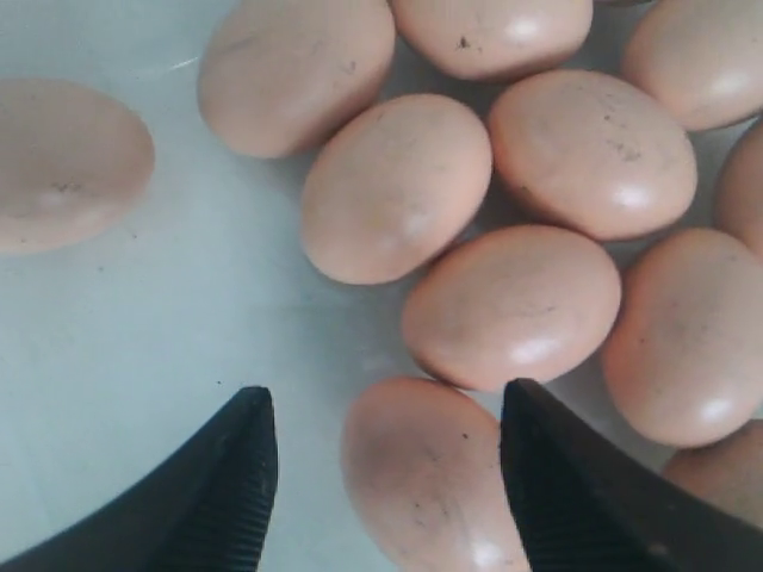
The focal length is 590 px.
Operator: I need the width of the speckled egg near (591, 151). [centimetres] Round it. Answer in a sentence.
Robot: The physical width of the speckled egg near (591, 151) comes out to 4 cm.
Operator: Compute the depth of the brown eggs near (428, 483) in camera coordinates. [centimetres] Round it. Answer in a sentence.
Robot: The brown eggs near (428, 483) has a depth from the camera of 13 cm.
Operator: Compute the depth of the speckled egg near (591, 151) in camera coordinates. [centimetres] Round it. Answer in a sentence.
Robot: In this image, the depth of the speckled egg near (591, 151) is roughly 14 cm.
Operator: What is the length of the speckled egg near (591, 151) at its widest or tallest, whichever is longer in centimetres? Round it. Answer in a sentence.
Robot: Lengthwise, the speckled egg near (591, 151) comes in at around 6 cm.
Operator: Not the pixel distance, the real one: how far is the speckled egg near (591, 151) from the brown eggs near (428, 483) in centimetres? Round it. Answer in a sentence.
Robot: The estimated distance from the brown eggs near (428, 483) to the speckled egg near (591, 151) is 9 cm.
